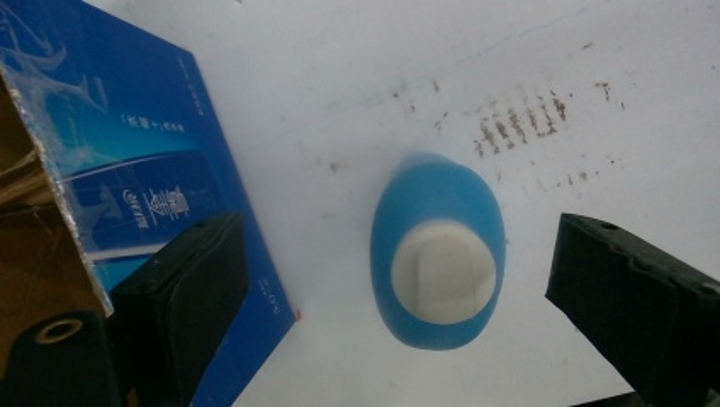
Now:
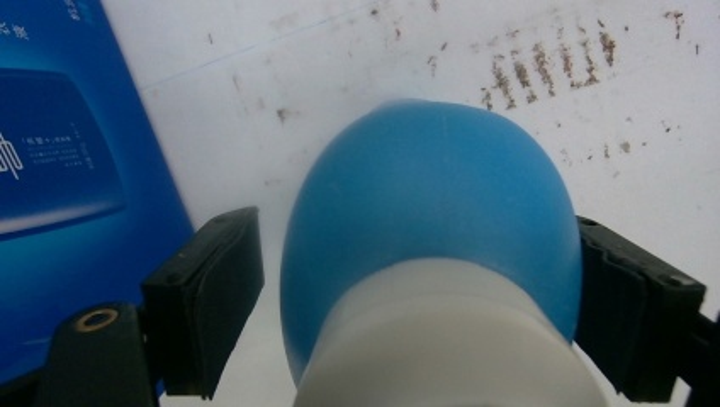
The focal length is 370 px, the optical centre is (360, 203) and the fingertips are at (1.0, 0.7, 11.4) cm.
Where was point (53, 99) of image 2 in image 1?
[196, 166]
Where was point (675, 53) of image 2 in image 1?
[607, 109]
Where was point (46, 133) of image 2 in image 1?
[195, 188]
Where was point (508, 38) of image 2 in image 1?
[489, 106]
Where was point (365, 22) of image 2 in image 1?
[390, 102]
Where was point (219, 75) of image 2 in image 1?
[289, 143]
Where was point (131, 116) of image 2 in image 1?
[231, 174]
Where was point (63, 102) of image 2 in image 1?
[200, 168]
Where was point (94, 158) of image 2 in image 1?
[217, 203]
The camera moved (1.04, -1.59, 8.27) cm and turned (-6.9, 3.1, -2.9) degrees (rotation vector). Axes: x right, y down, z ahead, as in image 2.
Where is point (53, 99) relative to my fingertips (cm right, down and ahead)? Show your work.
Match in image 1: (196, 166)
Lens distortion: small
Corrected for the turn = (196, 166) rotated by (6.9, -3.1, 2.9) degrees = (171, 109)
Parallax in x = 171 - 53 = 118 px
Pixels from centre = 171 - 360 = -189 px
Depth = (focal length * move right - pixels from centre * move ahead) / parallax = (370 * 1.04 - (-189) * 8.27) / 118 = (384.8 - (-1563.03)) / 118 = 1947.83 / 118 = 16.5 cm
Right of the camera: about -13.9 cm
Down from the camera: about -4.7 cm
From the fingertips = (right, down, depth) - fingertips = (-13.9, -4.7, 16.5) - (1.0, 0.7, 11.4) = (-14.9, -5.4, 5.1) cm
Between the fingers? no
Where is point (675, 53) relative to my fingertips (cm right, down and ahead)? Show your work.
Match in image 1: (607, 109)
Lens distortion: small
Corrected for the turn = (607, 109) rotated by (6.9, -3.1, 2.9) degrees = (593, 76)
Parallax in x = 593 - 675 = -82 px
Pixels from centre = 593 - 360 = 233 px
Depth = (focal length * move right - pixels from centre * move ahead) / parallax = (370 * 1.04 - 233 * 8.27) / (-82) = (384.8 - 1926.91) / (-82) = -1542.11 / (-82) = 18.8 cm
Right of the camera = (x - centre x) * depth / focal length = (675 - 360) * 18.8 / 370 = 16.0 cm
Down from the camera = (y - centre y) * depth / focal length = (53 - 203) * 18.8 / 370 = -7.6 cm
From the fingertips = (right, down, depth) - fingertips = (16.0, -7.6, 18.8) - (1.0, 0.7, 11.4) = (15.0, -8.3, 7.4) cm
Between the fingers? no
